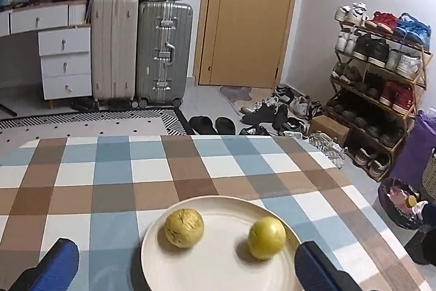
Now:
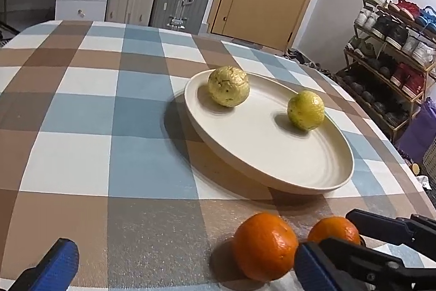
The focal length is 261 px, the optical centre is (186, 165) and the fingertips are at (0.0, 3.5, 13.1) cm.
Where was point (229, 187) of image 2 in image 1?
out of view
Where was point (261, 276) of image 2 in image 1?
out of view
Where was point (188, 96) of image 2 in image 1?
[147, 246]
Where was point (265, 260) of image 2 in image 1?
out of view
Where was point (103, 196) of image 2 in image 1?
out of view
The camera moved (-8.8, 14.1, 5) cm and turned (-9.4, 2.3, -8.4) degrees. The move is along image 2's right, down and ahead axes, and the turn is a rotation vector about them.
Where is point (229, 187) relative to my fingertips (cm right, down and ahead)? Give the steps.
Same point in image 1: out of view, so can't triangulate
Estimated depth ≈ 27.4 cm
Right of the camera = (x − centre x) × depth ÷ focal length = (229 − 186) × 27.4 ÷ 261 = 4.5 cm
Down from the camera = (y − centre y) × depth ÷ focal length = (187 − 165) × 27.4 ÷ 261 = 2.3 cm
Offset = (right, down, depth) − fingertips = (4.5, 2.3, 27.4) − (0.0, 3.5, 13.1) = (4.5, -1.2, 14.3) cm
Between the fingers? no
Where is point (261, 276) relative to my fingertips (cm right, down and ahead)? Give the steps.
Same point in image 1: out of view, so can't triangulate
Estimated depth ≈ 18.2 cm
Right of the camera ≈ 5.8 cm
Down from the camera ≈ 8.5 cm
Offset = (right, down, depth) − fingertips = (5.8, 8.5, 18.2) − (0.0, 3.5, 13.1) = (5.8, 5.0, 5.1) cm
Between the fingers? no
